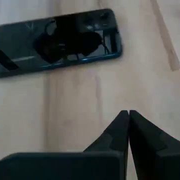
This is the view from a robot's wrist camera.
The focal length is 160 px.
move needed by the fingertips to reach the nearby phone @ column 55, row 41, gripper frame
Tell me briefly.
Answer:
You'd move 8.0 cm left, 4.2 cm up and 10.9 cm forward.
